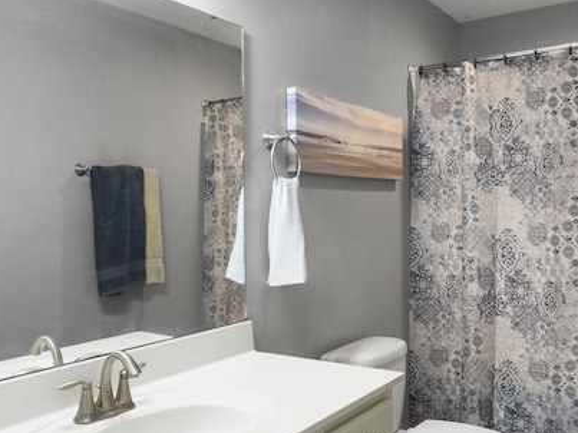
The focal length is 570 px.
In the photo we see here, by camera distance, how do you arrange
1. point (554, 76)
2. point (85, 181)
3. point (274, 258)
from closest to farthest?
point (85, 181) → point (274, 258) → point (554, 76)

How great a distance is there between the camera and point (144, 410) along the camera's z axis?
1312mm

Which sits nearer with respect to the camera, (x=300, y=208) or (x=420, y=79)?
(x=300, y=208)

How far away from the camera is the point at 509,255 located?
2.57 meters

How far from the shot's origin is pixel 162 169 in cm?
162

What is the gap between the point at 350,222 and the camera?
7.96 feet

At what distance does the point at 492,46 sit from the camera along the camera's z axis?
3.37 metres

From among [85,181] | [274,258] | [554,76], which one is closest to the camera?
[85,181]

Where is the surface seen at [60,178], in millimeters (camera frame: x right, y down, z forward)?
(-533, -89, 1366)

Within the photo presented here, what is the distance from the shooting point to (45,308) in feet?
4.38

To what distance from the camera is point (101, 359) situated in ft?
4.64

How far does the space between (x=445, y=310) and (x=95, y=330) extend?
182cm

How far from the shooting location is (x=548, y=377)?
2.49m

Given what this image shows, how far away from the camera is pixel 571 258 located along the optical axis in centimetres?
244

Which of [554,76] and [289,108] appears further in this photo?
[554,76]

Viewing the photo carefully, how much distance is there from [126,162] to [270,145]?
0.58 m

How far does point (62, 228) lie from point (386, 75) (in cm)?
179

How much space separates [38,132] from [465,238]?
200cm

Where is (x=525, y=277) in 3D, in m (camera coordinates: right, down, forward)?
(1.07, 0.28, 2.54)

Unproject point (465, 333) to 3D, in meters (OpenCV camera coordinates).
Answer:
(0.86, 0.57, 2.73)

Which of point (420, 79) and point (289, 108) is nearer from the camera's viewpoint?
point (289, 108)

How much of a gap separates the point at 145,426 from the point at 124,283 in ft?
1.27

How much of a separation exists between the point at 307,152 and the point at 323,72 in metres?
0.38
